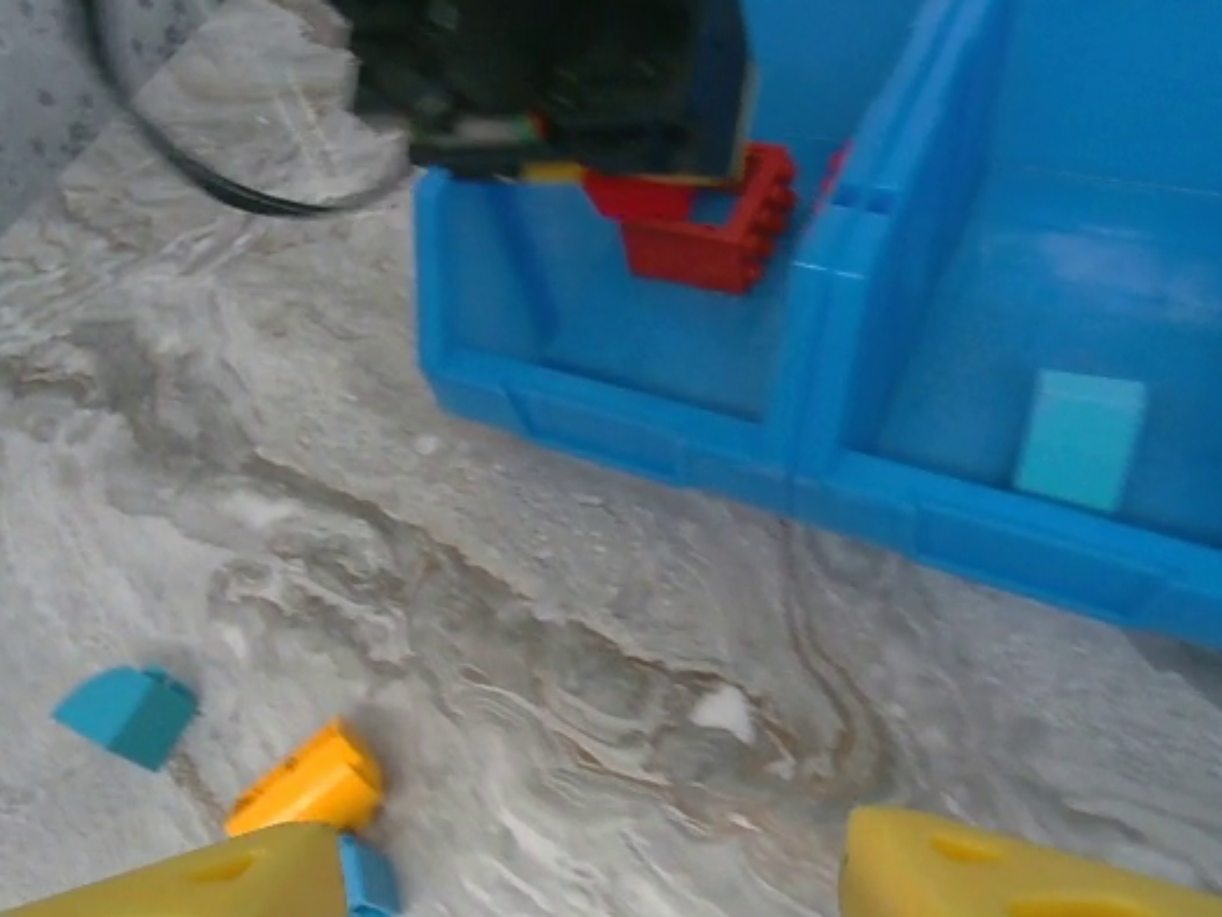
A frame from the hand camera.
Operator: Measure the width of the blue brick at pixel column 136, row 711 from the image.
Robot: 39 millimeters
